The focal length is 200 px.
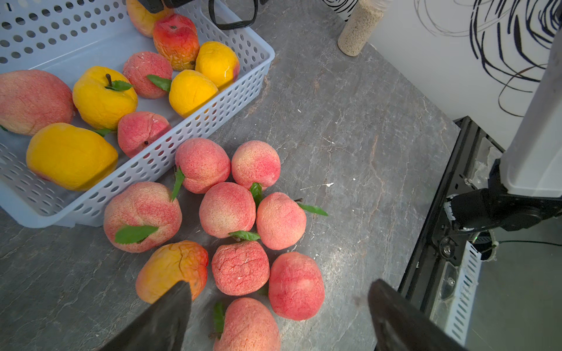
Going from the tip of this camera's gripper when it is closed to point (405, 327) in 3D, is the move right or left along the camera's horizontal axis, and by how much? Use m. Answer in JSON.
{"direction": "right", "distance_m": 0.044}

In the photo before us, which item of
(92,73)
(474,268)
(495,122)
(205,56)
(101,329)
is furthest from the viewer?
(495,122)

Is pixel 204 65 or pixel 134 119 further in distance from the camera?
pixel 204 65

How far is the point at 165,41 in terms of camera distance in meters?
0.293

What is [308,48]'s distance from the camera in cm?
46.4

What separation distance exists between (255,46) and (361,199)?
0.307 m

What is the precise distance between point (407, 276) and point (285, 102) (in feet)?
1.205

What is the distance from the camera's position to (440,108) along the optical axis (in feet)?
1.895

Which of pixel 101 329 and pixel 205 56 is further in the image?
pixel 205 56

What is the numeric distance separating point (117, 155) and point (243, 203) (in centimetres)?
17.2

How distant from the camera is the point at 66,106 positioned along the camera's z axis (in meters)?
0.237

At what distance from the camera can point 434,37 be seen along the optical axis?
0.495m

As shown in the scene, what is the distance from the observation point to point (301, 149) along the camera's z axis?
36.5 centimetres

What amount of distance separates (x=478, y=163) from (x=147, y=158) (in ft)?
2.261

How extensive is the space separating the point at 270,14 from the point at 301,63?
5.87 inches

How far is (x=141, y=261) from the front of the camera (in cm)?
24.4

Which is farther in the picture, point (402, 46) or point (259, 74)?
point (402, 46)

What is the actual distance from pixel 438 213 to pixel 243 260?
395 millimetres

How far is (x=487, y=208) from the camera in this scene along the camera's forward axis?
0.337 m

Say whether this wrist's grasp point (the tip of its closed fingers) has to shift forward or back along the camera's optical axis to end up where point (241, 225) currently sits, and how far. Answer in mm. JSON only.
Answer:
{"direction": "forward", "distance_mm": 137}

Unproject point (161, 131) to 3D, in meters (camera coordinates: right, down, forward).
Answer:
(-0.150, -0.055, 0.250)

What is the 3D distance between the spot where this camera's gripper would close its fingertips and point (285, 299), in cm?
14.9

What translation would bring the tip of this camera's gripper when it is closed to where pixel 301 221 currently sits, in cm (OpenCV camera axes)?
(2.9, 0.3, 15.7)

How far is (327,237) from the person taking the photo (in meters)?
0.321

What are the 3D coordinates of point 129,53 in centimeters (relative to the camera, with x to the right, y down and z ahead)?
(-24.9, -19.2, 32.6)

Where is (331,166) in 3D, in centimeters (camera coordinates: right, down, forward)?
(9.8, -1.8, 37.0)

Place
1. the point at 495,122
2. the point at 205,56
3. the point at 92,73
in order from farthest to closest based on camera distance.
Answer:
1. the point at 495,122
2. the point at 205,56
3. the point at 92,73
